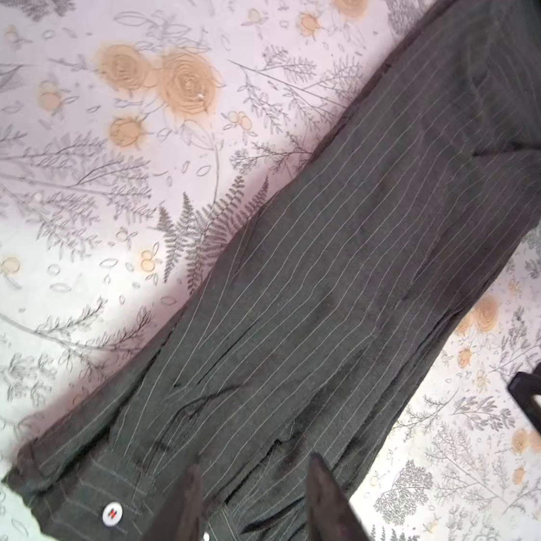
### For a narrow frame that holds only half the photo, right or left, which half should go in so the white button @ (114, 510) is included?
left

### Which sideways direction, left or right, would not bring the gripper nearer to the white button @ (114, 510) as the camera sees it?
right

